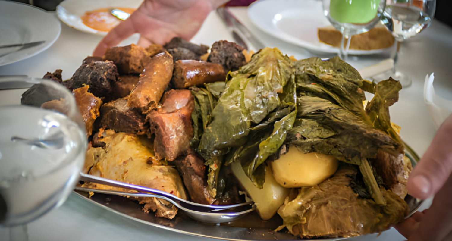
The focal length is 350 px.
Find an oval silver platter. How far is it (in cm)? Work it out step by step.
Location: (209, 230)
Opposite edges: (76, 195), (421, 203)
Span in the image = sqrt((421 - 76)**2 + (203 - 195)**2) = 345 px
Physical span ~ 36.6 cm
Depth = focal length * physical span / span in the image = 350 * 36.6 / 345 = 37.1 cm
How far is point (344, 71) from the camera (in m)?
0.441
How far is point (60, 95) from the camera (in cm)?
25.1
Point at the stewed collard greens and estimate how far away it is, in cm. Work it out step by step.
Location: (303, 126)
Opposite edges: (195, 87), (406, 205)
Span in the image = sqrt((406 - 195)**2 + (205 - 87)**2) = 242 px
Physical span ~ 26.5 cm
Depth = focal length * physical span / span in the image = 350 * 26.5 / 242 = 38.3 cm
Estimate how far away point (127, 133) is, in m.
0.418
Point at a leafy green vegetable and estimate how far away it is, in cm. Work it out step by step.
Location: (343, 116)
Opposite edges: (299, 60), (384, 204)
Span in the image = sqrt((384 - 299)**2 + (204 - 60)**2) = 167 px
Physical span ~ 17.8 cm
Depth = focal length * physical span / span in the image = 350 * 17.8 / 167 = 37.3 cm
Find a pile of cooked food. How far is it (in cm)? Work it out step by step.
Location: (244, 132)
Opposite edges: (29, 89), (409, 170)
Span in the image = sqrt((409 - 29)**2 + (170 - 89)**2) = 389 px
Physical span ~ 44.0 cm
Depth = focal length * physical span / span in the image = 350 * 44.0 / 389 = 39.6 cm
